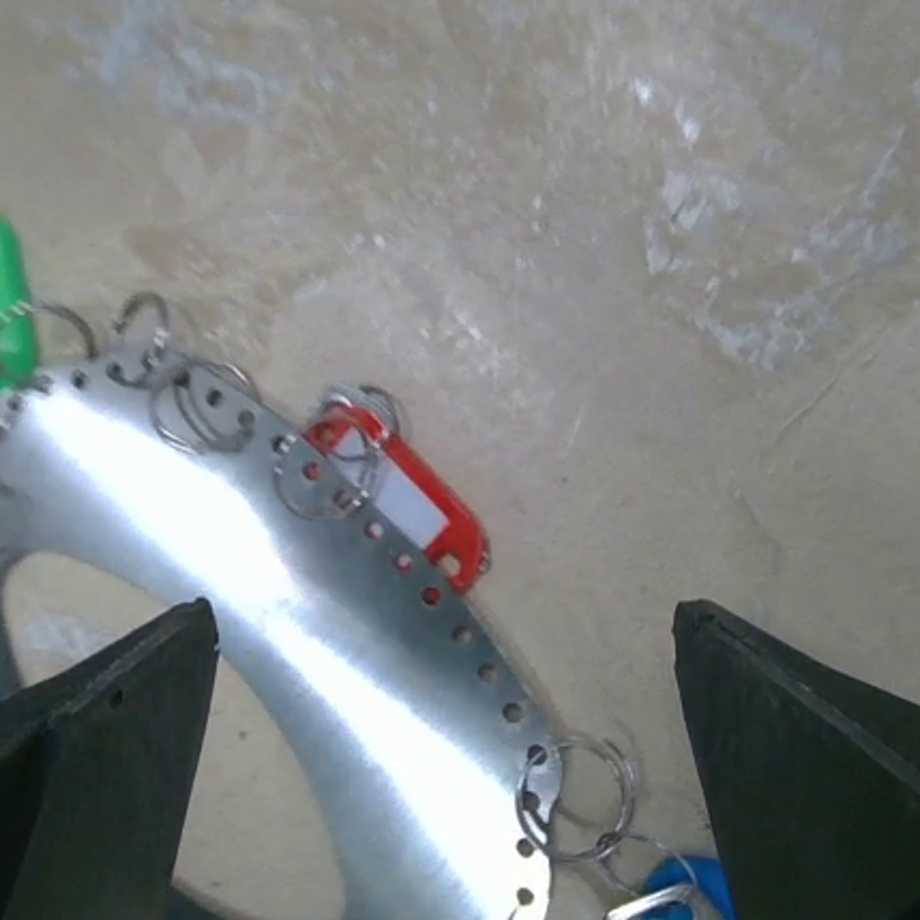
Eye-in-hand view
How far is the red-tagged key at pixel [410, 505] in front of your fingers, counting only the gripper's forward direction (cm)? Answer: Approx. 4.6 cm.
